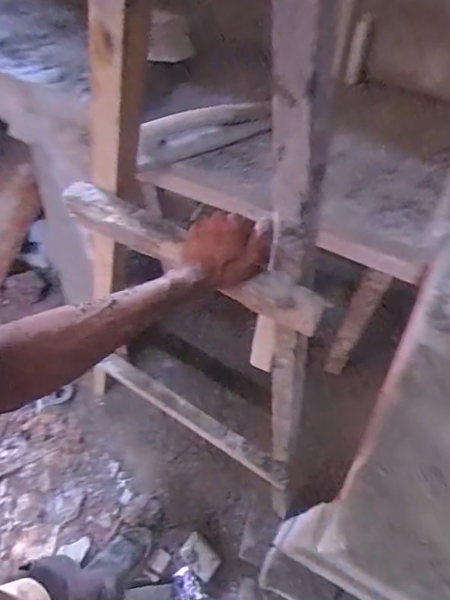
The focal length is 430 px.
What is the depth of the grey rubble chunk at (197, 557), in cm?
135.4
